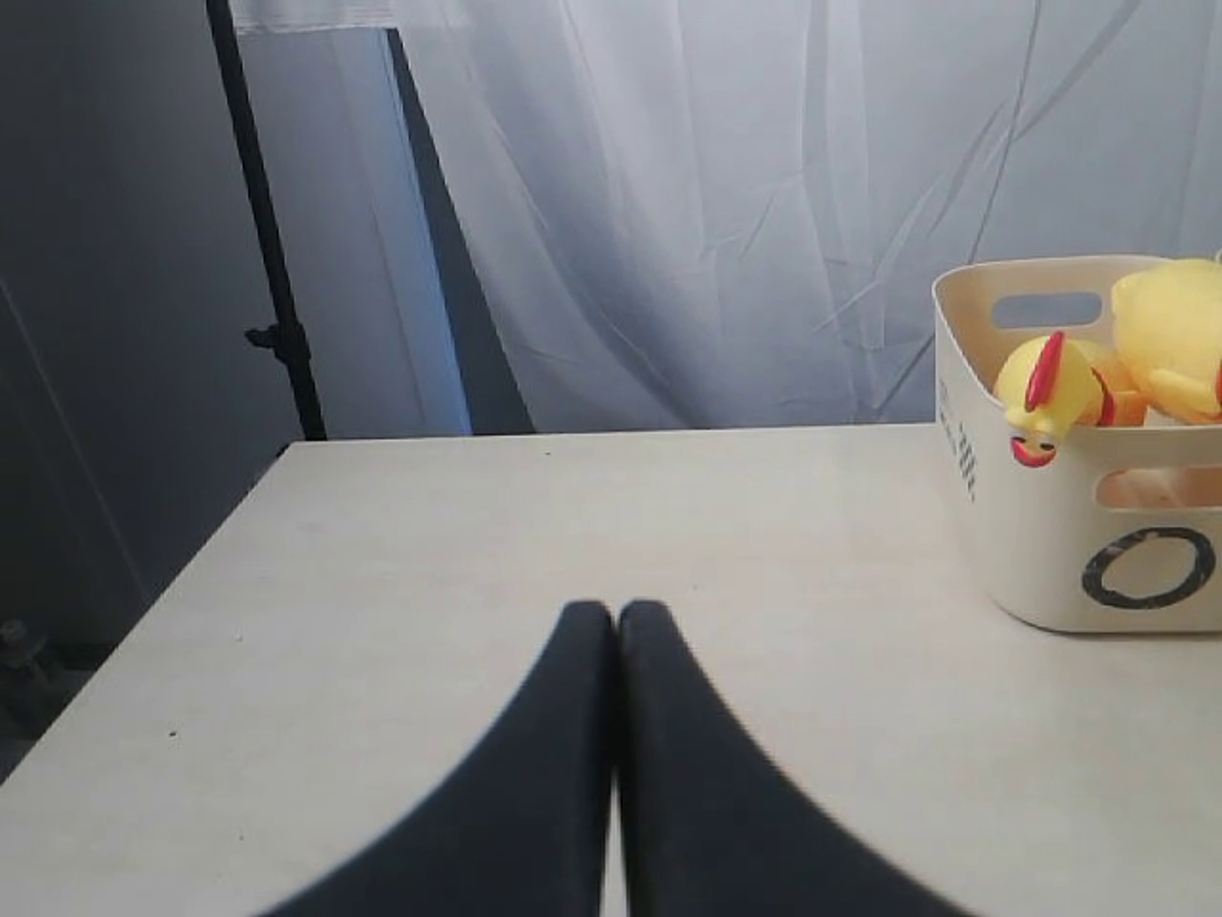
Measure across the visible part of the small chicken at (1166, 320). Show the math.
Actual size ≈ 8.6 cm
Opposite edges: (1166, 262), (1166, 413)
Size in the image = 413 − 262 = 151 px
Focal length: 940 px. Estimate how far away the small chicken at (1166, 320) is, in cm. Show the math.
Distance from the camera = focal length × actual size ÷ size in the image = 940 × 8.6 ÷ 151 = 53.5 cm
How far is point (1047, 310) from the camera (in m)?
0.714
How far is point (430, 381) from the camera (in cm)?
121.2
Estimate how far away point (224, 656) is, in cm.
61.5
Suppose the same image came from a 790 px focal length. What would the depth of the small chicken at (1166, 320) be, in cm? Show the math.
Distance from the camera = focal length × actual size ÷ size in the image = 790 × 8.6 ÷ 151 = 45.0 cm
